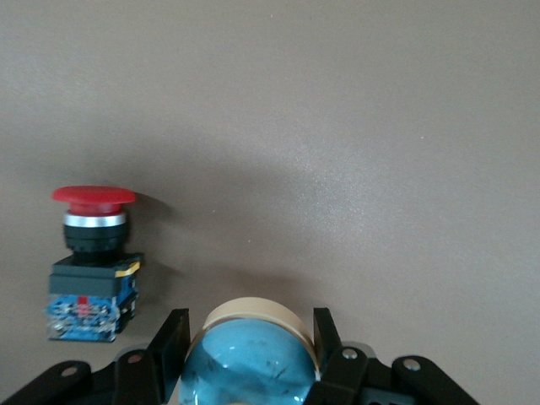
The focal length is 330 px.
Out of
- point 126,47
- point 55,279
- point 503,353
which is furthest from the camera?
point 503,353

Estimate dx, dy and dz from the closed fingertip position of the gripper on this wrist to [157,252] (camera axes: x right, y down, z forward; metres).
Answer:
(-0.056, -0.031, 0.027)

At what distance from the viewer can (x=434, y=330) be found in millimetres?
202

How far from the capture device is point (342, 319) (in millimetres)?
198

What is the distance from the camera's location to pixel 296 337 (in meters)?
0.134

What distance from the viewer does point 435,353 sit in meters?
0.202

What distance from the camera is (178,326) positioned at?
5.43 inches

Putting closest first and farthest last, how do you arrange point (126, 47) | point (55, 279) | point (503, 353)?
point (55, 279) → point (126, 47) → point (503, 353)

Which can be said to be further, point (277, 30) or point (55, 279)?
point (277, 30)

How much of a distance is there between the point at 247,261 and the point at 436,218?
118mm

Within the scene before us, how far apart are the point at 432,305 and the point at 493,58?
15.4 centimetres

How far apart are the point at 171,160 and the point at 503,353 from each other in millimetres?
237

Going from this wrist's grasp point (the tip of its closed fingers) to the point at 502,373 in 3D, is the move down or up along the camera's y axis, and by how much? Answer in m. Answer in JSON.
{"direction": "down", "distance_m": 0.048}

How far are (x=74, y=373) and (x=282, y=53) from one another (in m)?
0.178

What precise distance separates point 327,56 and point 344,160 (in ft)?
0.202

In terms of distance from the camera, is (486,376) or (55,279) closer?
(55,279)

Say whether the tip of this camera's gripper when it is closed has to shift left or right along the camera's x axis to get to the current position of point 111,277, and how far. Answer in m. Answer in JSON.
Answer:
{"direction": "left", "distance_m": 0.069}

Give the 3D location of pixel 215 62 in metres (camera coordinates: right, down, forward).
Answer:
(-0.032, -0.081, 0.186)

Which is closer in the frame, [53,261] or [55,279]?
[55,279]

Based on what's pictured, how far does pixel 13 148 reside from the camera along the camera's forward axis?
18.4 centimetres

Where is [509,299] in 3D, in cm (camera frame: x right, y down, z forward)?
(14.9, 6.0, 20.3)

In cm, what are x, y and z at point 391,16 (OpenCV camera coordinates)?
(7.0, -11.0, 19.0)

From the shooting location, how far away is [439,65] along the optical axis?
19.3 centimetres

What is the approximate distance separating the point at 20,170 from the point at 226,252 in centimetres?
12.6

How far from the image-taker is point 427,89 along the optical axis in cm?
19.3

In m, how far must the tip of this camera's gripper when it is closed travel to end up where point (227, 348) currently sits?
0.039

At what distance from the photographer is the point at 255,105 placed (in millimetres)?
189
